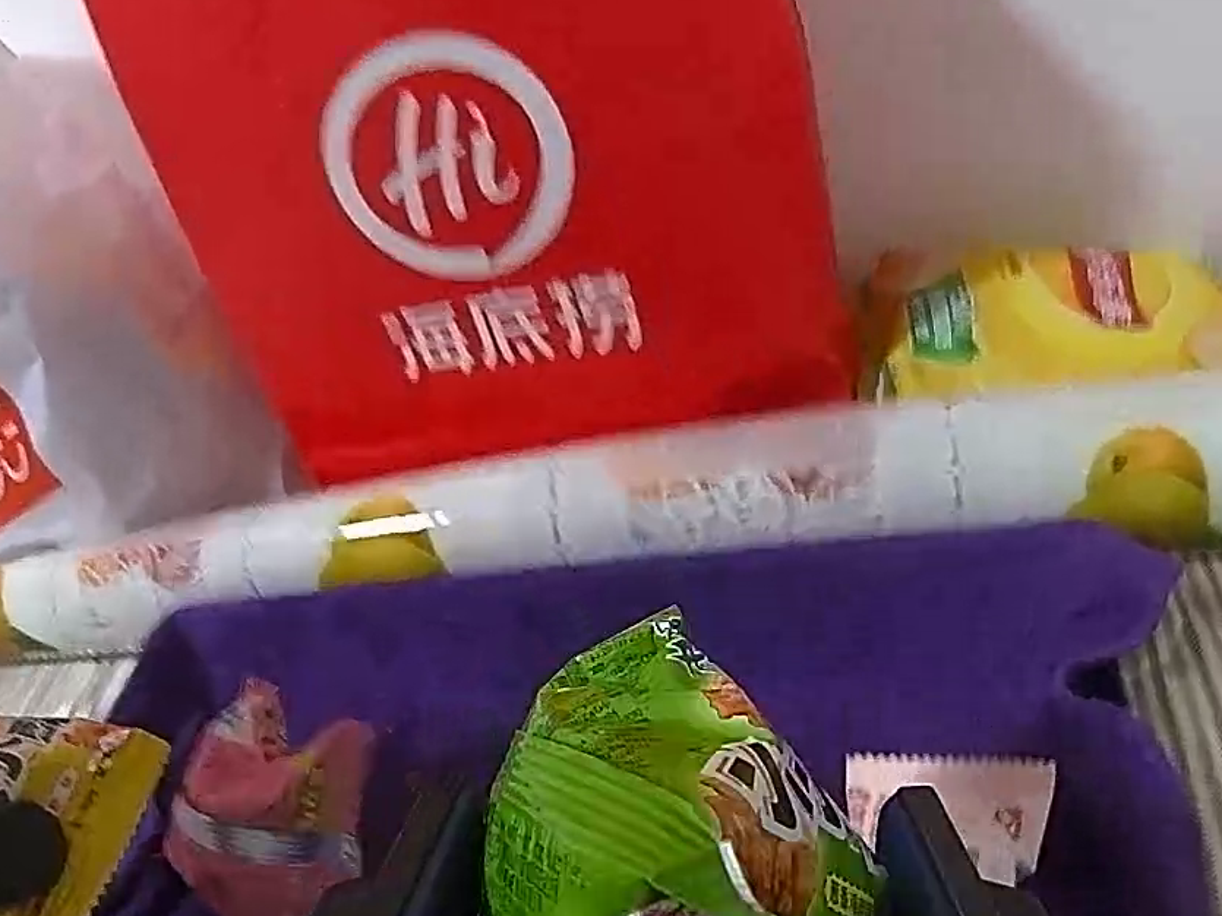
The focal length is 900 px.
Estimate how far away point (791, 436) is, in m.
0.272
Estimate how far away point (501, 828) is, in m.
0.106
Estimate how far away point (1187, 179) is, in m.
0.344
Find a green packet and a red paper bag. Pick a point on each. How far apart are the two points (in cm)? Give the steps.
Green packet: pixel (682, 902), depth ≈ 9.0 cm
Red paper bag: pixel (471, 101), depth ≈ 24.2 cm
Difference across the image ≈ 18.8 cm
Depth difference = 24.2 - 9.0 = 15.2 cm
Straight-line distance = sqrt(difference across the image^2 + depth difference^2) = sqrt(18.8^2 + 15.2^2) = 24.2 cm
